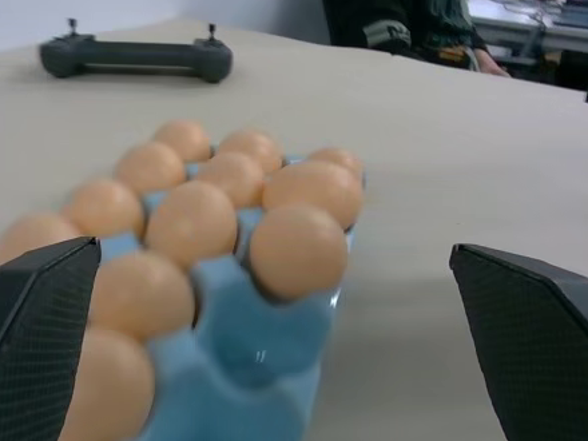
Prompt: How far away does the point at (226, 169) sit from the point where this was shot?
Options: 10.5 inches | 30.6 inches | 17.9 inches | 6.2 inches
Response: 10.5 inches

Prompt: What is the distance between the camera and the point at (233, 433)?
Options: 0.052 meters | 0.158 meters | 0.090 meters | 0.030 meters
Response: 0.158 meters

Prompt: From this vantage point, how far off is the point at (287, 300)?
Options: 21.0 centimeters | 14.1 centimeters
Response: 21.0 centimeters

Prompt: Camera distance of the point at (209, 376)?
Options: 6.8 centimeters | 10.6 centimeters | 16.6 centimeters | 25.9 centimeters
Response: 16.6 centimeters

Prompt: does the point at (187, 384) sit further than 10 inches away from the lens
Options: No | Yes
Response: No

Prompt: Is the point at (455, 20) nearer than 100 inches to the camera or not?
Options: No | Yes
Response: Yes

